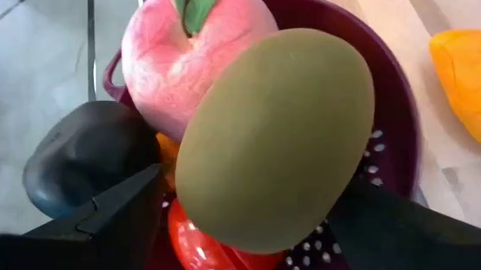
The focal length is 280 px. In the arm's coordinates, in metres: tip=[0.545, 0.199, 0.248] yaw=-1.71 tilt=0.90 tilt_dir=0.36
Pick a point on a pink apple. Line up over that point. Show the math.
Pink apple: at (174, 63)
Where the gripper would land: (242, 176)
Gap right in the image ≈ -0.014 m
Gap up in the image ≈ 0.041 m
Image right, in the arm's axes = (cos(yaw), sin(yaw)) = (cos(-1.71), sin(-1.71)) = (-0.139, -0.990)
Image up, in the arm's axes = (-sin(yaw), cos(yaw)) = (0.990, -0.139)
Move = gap right * image right + gap up * image up = -0.014 * (-0.139, -0.990) + 0.041 * (0.990, -0.139) = (0.043, 0.008) m
Target = tip + move = (0.545, 0.199) + (0.043, 0.008) = (0.588, 0.207) m
Length of the move = sqrt(0.043^2 + 0.008^2) = 0.044 m
Lined up before moving (within 0.02 m)? 0.044 >= 0.02, so no
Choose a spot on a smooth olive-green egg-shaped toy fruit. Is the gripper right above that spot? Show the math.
Smooth olive-green egg-shaped toy fruit: at (278, 132)
Where the gripper would land: (242, 176)
Gap right in the image ≈ 0.028 m
Gap up in the image ≈ 0.000 m
Image right, in the arm's axes = (cos(yaw), sin(yaw)) = (cos(-1.71), sin(-1.71)) = (-0.139, -0.990)
Image up, in the arm's axes = (-sin(yaw), cos(yaw)) = (0.990, -0.139)
Move = gap right * image right + gap up * image up = 0.028 * (-0.139, -0.990) + 0.000 * (0.990, -0.139) = (-0.004, -0.028) m
Target = tip + move = (0.545, 0.199) + (-0.004, -0.028) = (0.541, 0.171) m
Length of the move = sqrt((-0.004)^2 + (-0.028)^2) = 0.028 m
Lined up (within 0.02 m)? 0.028 >= 0.02, so no
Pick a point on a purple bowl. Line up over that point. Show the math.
Purple bowl: at (299, 10)
Where the gripper would land: (242, 176)
Gap right in the image ≈ 0.029 m
Gap up in the image ≈ 0.080 m
Image right, in the arm's axes = (cos(yaw), sin(yaw)) = (cos(-1.71), sin(-1.71)) = (-0.139, -0.990)
Image up, in the arm's axes = (-sin(yaw), cos(yaw)) = (0.990, -0.139)
Move = gap right * image right + gap up * image up = 0.029 * (-0.139, -0.990) + 0.080 * (0.990, -0.139) = (0.075, -0.040) m
Target = tip + move = (0.545, 0.199) + (0.075, -0.040) = (0.620, 0.159) m
Length of the move = sqrt(0.075^2 + (-0.040)^2) = 0.085 m
Lined up before moving (within 0.02 m)? 0.085 >= 0.02, so no
